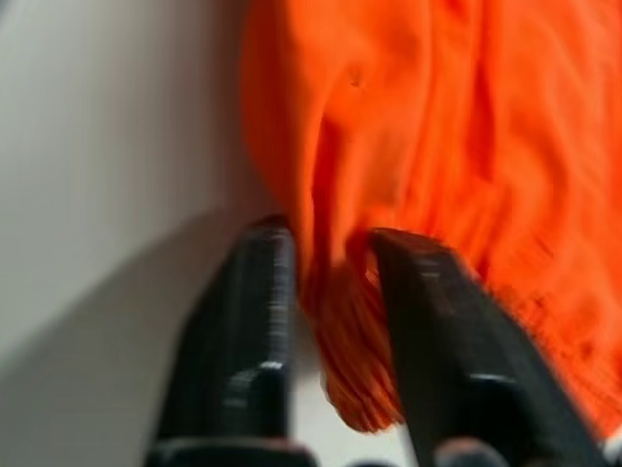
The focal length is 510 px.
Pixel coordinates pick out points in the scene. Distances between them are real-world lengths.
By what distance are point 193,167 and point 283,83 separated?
1.17 inches

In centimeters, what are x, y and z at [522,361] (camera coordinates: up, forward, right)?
(-1.6, 6.7, 2.7)

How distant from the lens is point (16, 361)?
9.2cm

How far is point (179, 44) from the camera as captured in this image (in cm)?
10.5

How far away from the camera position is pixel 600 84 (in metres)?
0.162

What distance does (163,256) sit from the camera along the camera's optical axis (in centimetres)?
10.7

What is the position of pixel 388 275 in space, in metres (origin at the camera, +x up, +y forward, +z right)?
(-0.007, 0.092, 0.014)

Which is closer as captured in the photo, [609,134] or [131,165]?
[131,165]

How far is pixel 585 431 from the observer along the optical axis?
0.066 meters

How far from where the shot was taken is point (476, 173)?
12.6 centimetres

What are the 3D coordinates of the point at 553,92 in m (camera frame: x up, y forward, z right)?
(0.039, 0.140, 0.067)

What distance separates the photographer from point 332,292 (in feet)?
0.336

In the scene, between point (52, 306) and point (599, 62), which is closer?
point (52, 306)

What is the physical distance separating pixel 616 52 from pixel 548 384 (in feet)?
0.491

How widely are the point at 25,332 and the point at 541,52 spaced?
0.141 meters

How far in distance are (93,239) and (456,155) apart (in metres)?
0.083

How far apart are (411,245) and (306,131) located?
0.090ft

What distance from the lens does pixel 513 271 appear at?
13.3 centimetres

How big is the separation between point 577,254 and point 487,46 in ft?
0.206

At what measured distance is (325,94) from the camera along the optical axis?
3.68 inches

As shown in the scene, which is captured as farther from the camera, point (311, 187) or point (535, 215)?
point (535, 215)
